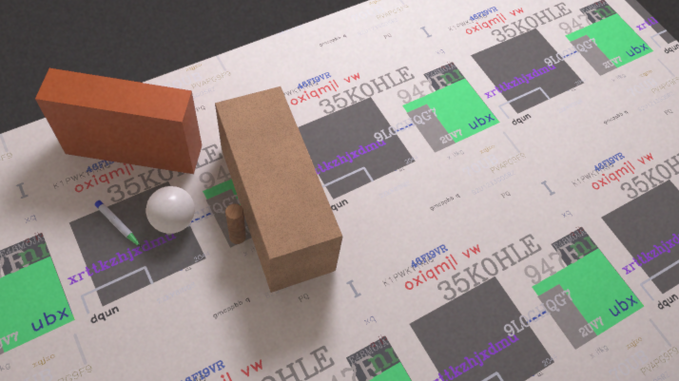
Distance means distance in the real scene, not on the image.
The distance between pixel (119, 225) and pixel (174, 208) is 99 mm.
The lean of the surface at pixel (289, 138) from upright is 90°.
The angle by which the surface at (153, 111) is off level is 1°.
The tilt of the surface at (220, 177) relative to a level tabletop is 0°.
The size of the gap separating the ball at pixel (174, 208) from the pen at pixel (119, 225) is 31 mm.
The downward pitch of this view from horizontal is 62°.
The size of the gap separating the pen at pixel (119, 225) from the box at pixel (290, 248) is 151 mm.
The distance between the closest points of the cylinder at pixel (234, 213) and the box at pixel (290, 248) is 7 mm.
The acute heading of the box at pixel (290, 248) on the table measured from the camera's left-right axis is 69°.
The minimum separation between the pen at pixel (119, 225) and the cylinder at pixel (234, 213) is 123 mm.
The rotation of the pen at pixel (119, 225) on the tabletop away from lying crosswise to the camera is 43°.
